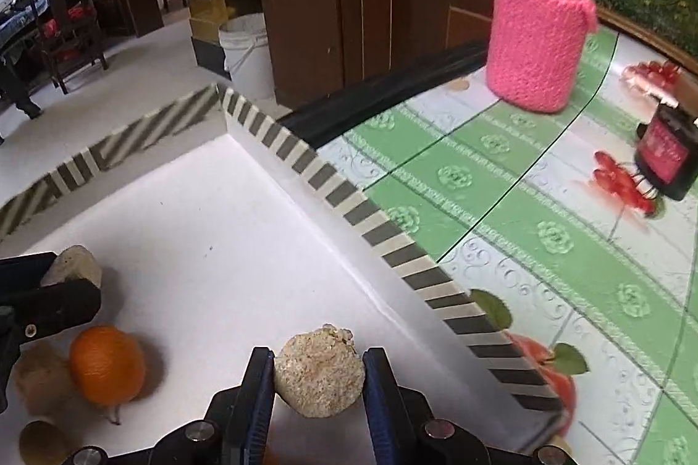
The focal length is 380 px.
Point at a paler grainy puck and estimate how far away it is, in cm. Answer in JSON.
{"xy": [320, 375], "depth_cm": 11.1}
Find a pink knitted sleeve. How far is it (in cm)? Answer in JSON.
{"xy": [541, 21], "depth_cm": 19.0}
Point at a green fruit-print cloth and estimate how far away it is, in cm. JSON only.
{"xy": [522, 207], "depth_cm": 19.2}
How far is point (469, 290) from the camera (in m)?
0.163
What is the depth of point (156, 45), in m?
2.470
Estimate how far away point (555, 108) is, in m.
0.243
